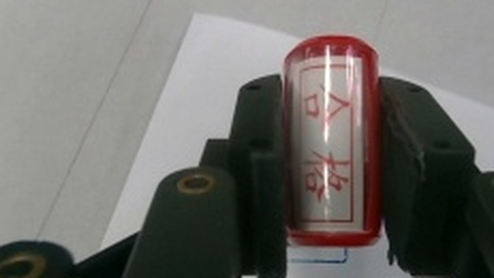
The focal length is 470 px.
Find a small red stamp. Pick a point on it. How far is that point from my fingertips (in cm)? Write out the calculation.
Where the fingertips would meet: pixel (317, 140), depth ≈ 10.8 cm
Small red stamp: pixel (330, 148), depth ≈ 10.2 cm
Ahead = object depth − fingertip depth = 10.2 − 10.8 = -0.6 cm
Right of the fingertips ≈ 0.3 cm
Down from the fingertips ≈ 0.2 cm
Straight-line distance = √(ahead² + right² + down²) = √((-0.6)² + 0.3² + 0.2²) = 0.7 cm
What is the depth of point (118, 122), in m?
0.17
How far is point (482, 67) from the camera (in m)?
0.18
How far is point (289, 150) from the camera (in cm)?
10.5
